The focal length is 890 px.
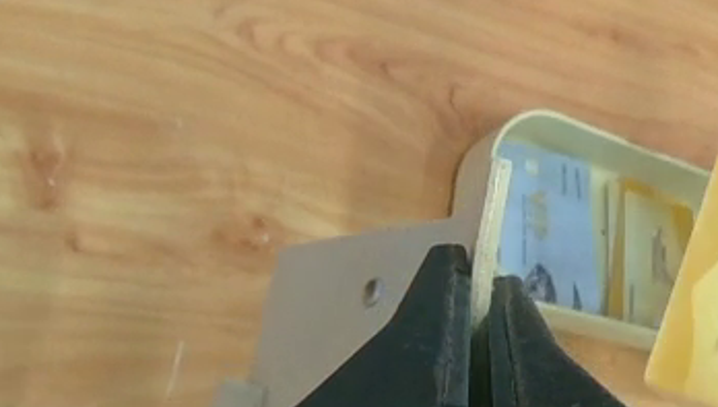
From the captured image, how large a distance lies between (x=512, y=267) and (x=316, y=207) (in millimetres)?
106

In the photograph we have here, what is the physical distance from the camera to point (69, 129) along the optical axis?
0.40 metres

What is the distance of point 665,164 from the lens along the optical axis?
0.48 metres

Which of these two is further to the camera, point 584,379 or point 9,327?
point 9,327

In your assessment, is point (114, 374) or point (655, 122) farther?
point (655, 122)

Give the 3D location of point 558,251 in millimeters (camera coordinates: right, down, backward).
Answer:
(107, 25, -469)

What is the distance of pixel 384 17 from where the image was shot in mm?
473

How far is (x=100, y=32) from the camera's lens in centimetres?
41.0

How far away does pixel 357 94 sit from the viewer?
1.496 ft

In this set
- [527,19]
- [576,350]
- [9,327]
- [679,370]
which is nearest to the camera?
[679,370]

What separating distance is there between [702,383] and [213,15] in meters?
0.28

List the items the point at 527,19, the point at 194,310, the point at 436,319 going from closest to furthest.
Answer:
1. the point at 436,319
2. the point at 194,310
3. the point at 527,19

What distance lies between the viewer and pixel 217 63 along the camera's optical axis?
429 millimetres

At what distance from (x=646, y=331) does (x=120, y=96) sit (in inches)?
11.36

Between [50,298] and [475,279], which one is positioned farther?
[50,298]

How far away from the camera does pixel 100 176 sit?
0.40m

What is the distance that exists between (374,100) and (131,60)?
0.12 meters

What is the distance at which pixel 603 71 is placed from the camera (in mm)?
530

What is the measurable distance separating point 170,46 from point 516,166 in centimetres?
18.3

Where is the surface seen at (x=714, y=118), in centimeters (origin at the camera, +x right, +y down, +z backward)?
(23.6, -5.6, -56.3)

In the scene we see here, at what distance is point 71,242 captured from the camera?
0.38 m

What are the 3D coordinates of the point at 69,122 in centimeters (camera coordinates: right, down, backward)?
(-12.0, -3.4, -39.5)

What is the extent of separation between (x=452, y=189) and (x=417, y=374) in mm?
371
